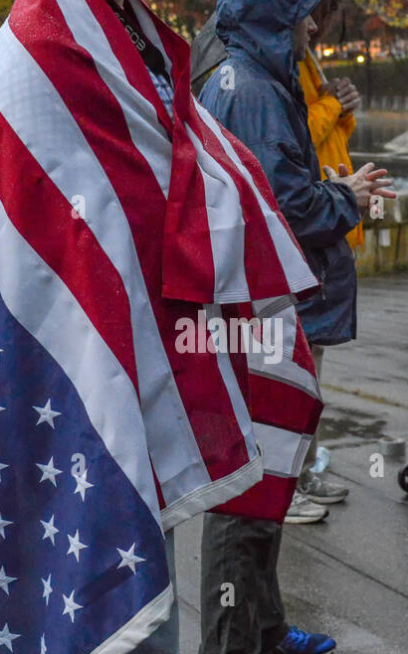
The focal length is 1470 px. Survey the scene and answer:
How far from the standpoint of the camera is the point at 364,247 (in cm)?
1266

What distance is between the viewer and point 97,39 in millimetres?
2707

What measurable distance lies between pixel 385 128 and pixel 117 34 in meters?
38.1

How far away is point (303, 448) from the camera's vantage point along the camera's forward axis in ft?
11.6

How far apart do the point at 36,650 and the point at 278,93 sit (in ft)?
6.55

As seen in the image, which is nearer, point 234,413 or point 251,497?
point 234,413

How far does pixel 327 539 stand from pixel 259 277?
9.19 feet

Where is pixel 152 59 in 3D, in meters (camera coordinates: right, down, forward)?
(-0.10, -0.52, 2.89)

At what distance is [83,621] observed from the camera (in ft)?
8.36

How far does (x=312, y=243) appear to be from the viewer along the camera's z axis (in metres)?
4.38

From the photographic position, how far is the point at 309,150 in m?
4.36

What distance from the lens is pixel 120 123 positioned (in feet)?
8.85

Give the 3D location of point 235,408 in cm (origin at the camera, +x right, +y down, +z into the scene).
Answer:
(6, 15, 280)

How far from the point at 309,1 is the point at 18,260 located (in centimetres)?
192

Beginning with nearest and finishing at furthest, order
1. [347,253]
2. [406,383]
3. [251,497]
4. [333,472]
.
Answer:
[251,497], [347,253], [333,472], [406,383]

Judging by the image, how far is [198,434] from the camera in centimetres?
274

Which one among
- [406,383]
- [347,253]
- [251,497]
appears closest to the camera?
[251,497]

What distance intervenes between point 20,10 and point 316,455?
12.3 ft

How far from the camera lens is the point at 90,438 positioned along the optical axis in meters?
2.57

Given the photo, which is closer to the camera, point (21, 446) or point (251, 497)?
point (21, 446)

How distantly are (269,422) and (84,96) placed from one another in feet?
3.70

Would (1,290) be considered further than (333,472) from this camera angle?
No

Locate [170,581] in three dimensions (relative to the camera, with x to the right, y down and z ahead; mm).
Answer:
(-61, 464, 2663)
